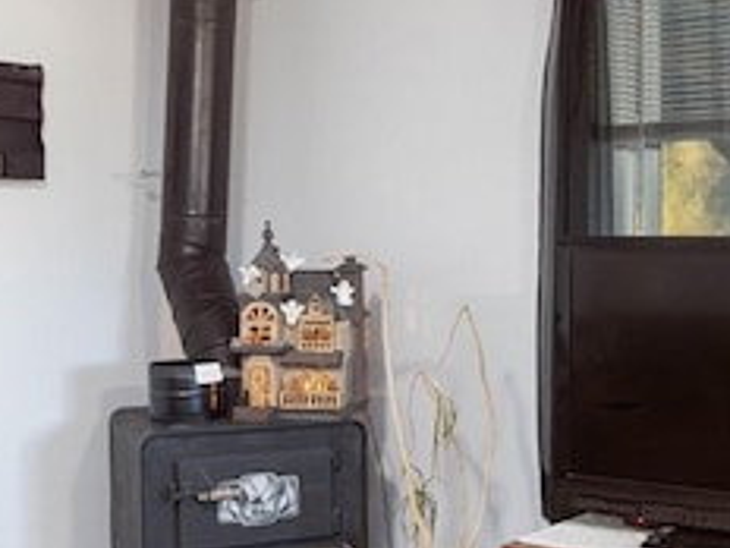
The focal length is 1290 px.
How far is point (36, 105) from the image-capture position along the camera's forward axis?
3856 mm

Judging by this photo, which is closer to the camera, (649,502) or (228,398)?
(649,502)

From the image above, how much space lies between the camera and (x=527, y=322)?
3.74m

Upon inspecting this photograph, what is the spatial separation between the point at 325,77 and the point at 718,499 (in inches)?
76.4

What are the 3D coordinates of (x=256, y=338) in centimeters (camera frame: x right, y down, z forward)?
(-31, 18, 376)

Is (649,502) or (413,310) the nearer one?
(649,502)

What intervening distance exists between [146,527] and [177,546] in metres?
0.10

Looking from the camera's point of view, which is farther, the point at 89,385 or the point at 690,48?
the point at 89,385

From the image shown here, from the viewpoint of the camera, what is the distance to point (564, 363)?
3179 millimetres

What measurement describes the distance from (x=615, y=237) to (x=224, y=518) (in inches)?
53.3

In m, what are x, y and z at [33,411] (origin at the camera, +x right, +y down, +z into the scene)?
(-0.99, 0.41, 3.95)

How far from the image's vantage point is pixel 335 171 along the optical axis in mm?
4163

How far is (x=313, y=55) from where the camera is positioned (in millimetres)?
4211

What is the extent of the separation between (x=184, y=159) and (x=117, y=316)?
627 mm

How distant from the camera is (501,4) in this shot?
12.3ft

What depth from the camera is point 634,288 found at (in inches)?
121

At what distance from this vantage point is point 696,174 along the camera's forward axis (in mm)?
3319

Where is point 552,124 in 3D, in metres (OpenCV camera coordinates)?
(0.51, -0.41, 3.49)

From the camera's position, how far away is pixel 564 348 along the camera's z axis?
10.4 ft

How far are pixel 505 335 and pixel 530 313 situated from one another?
0.37 feet

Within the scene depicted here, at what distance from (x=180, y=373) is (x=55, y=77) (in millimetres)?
1010
